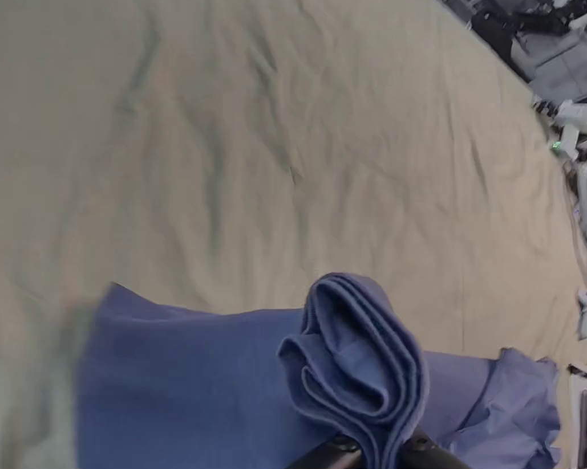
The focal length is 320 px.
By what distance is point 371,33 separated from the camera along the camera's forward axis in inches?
16.19

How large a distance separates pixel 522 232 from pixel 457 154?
17.7 centimetres

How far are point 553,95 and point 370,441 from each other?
10.840ft

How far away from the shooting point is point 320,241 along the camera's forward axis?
245 mm

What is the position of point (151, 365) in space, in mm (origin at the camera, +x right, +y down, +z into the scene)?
(-81, 66, 160)

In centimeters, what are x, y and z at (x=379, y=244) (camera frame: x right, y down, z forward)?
(7.3, 0.8, 27.0)

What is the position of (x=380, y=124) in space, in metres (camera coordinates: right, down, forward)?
(0.088, -0.122, 0.334)

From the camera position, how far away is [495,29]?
6.024 ft

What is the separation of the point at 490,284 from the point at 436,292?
0.107 m

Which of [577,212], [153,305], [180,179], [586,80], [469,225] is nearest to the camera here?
[153,305]

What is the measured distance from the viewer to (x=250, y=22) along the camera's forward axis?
0.306m

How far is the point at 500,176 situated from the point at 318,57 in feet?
1.112

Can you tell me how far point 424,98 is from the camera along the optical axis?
40.9cm

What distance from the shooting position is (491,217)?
0.382 m

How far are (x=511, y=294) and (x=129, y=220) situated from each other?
0.420 m

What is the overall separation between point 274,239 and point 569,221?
767mm

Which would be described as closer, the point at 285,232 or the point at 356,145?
the point at 285,232

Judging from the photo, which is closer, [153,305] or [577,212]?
[153,305]

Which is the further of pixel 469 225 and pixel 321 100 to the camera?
pixel 469 225

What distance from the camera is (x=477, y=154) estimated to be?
426 mm

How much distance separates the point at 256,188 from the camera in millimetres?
238

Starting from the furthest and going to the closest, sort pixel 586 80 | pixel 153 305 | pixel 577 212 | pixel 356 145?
1. pixel 586 80
2. pixel 577 212
3. pixel 356 145
4. pixel 153 305

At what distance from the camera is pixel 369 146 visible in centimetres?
31.2
